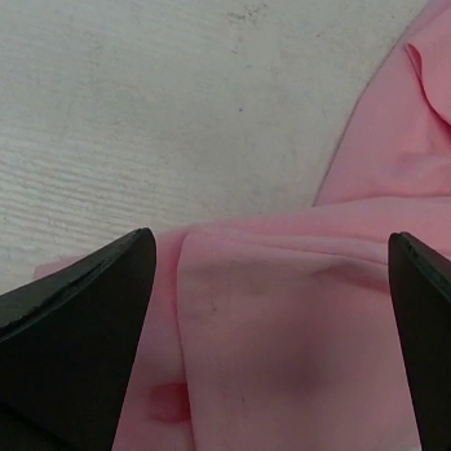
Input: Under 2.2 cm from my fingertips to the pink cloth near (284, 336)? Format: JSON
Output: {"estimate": false}
